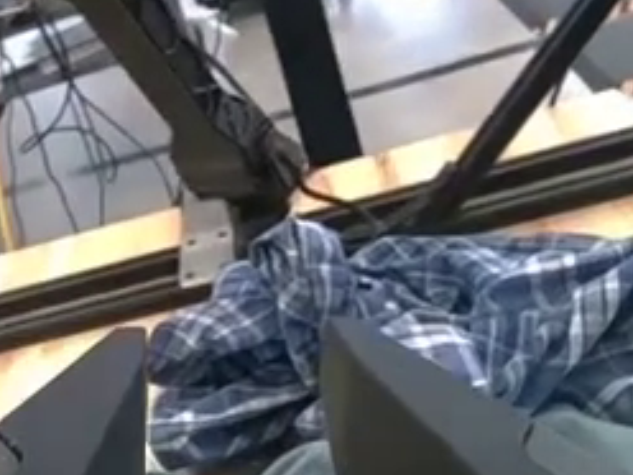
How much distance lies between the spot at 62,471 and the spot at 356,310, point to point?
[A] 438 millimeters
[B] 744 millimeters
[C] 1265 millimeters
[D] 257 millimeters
A
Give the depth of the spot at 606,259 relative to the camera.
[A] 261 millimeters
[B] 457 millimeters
B
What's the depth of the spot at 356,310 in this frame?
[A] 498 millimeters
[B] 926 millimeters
A
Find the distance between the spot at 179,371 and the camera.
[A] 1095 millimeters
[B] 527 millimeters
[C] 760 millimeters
B
